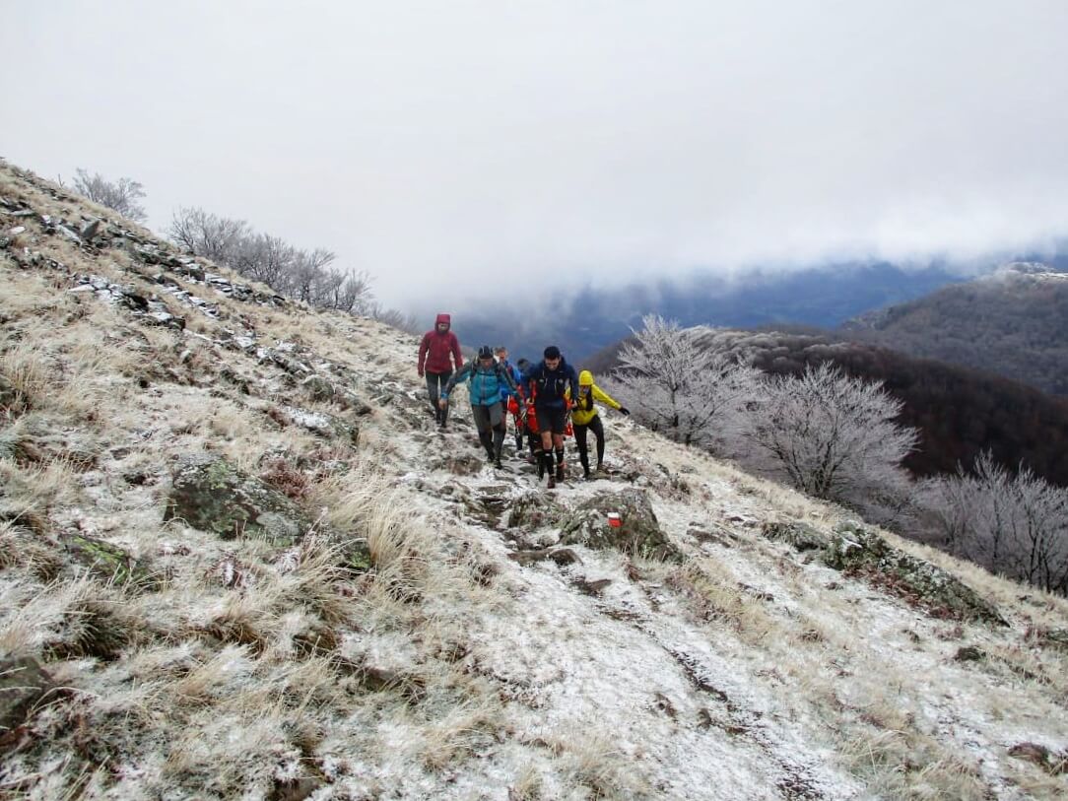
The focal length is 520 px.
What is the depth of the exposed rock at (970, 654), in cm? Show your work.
Opposite edges: (954, 655), (986, 655)
Physical size: about 36.4 cm
Size in the image = 986 - 954 = 32 px
Distance from the camera = focal length * physical size / size in the image = 520 * 36.4 / 32 = 591.5 cm
